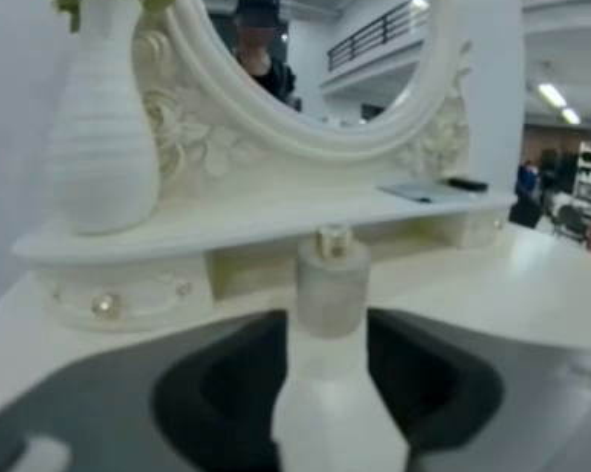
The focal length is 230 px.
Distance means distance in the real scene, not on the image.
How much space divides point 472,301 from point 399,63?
3776mm

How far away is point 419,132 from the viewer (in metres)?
0.343

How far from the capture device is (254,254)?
1.079 feet

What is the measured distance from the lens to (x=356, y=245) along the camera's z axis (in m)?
0.195

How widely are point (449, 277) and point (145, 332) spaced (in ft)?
1.169

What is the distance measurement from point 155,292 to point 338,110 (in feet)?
16.444

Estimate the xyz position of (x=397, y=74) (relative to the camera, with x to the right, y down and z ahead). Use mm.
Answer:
(1613, -2574, 2887)

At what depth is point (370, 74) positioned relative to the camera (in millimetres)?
3170

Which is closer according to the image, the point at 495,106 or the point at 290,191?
the point at 290,191

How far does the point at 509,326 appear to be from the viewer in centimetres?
18.2

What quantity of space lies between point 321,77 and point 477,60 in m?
4.526

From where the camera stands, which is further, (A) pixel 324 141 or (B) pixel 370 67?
(B) pixel 370 67

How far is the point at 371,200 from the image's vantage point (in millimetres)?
296

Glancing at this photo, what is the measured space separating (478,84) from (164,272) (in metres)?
0.768

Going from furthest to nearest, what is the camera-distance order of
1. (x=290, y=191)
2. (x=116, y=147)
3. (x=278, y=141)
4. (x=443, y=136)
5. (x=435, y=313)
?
(x=443, y=136), (x=290, y=191), (x=278, y=141), (x=435, y=313), (x=116, y=147)

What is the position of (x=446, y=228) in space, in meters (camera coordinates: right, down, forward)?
(0.266, -0.006, 0.357)

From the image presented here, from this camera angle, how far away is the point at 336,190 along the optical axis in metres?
0.341

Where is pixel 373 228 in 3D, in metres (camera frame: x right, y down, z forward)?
(0.131, -0.011, 0.375)

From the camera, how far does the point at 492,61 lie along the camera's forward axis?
406 millimetres

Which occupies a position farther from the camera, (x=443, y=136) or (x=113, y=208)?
(x=443, y=136)

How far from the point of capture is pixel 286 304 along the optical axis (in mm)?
247

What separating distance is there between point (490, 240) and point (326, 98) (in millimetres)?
4791

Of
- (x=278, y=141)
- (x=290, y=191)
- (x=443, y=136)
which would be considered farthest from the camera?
(x=443, y=136)
